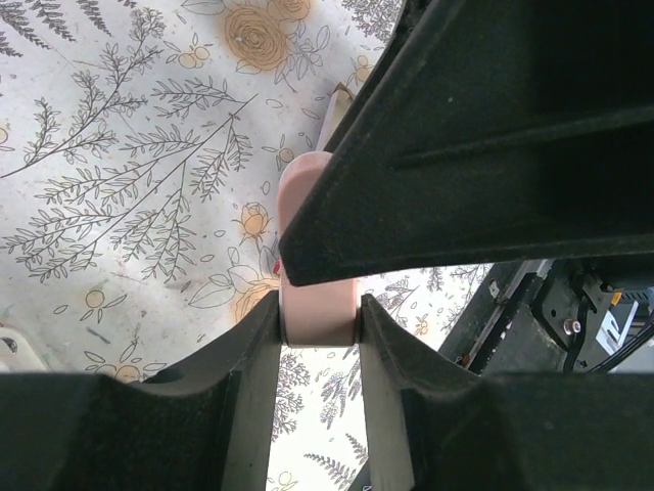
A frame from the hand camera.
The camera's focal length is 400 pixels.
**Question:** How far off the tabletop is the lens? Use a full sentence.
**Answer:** The camera is 22.4 centimeters above the tabletop.

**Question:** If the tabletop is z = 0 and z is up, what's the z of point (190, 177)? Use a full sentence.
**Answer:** Point (190, 177) is 0.0 centimeters above the tabletop.

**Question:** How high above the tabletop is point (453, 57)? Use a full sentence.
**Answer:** Point (453, 57) is 17.4 centimeters above the tabletop.

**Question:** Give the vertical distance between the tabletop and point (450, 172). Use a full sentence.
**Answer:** Point (450, 172) is 16.5 centimeters above the tabletop.

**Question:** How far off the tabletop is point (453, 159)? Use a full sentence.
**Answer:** Point (453, 159) is 16.7 centimeters above the tabletop.

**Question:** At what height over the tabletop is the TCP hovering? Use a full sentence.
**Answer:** The fingertips are 8.7 centimeters off the tabletop.

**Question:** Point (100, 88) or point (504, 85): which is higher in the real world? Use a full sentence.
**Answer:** Of point (100, 88) and point (504, 85), point (504, 85) is higher.

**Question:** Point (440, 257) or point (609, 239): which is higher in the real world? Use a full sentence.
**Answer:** Of point (440, 257) and point (609, 239), point (609, 239) is higher.

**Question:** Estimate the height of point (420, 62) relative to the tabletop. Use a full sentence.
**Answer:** Relative to the tabletop, the height of point (420, 62) is 17.1 centimeters.

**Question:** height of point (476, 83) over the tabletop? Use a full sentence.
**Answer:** Measured up from the tabletop, point (476, 83) is at 17.5 centimeters.

